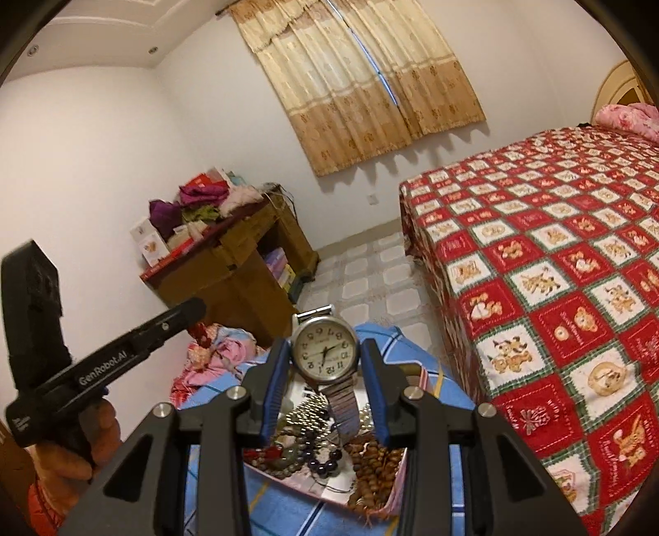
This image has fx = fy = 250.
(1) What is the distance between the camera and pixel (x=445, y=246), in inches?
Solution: About 19 inches
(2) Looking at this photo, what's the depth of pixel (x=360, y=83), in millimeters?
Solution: About 1435 millimeters
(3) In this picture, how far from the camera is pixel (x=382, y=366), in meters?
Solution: About 0.09 meters
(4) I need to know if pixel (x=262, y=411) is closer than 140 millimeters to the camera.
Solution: Yes
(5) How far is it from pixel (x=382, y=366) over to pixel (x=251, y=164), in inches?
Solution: About 87 inches
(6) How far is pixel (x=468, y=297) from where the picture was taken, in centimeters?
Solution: About 34 centimeters
